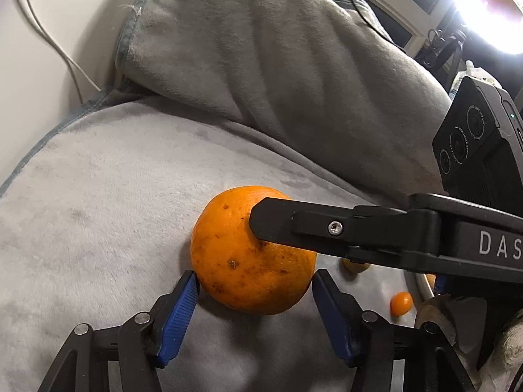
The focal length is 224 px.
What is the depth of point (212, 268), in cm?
10.2
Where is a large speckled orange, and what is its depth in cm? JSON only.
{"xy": [245, 257], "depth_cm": 9.8}
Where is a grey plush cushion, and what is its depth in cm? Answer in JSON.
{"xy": [97, 199], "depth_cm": 13.1}
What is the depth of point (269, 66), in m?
0.193
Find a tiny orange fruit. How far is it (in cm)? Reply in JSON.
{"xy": [401, 302], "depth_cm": 18.1}
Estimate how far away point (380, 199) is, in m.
0.304
